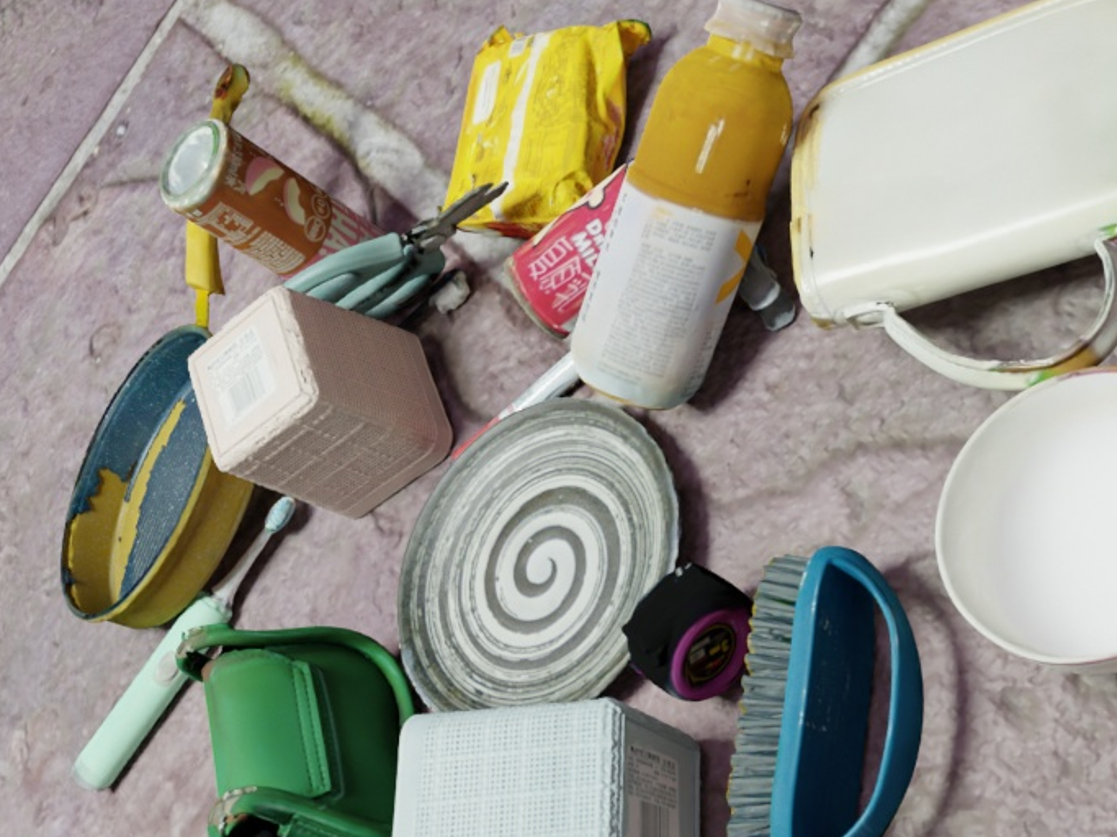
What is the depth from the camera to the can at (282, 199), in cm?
88.7
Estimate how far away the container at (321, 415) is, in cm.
83.2
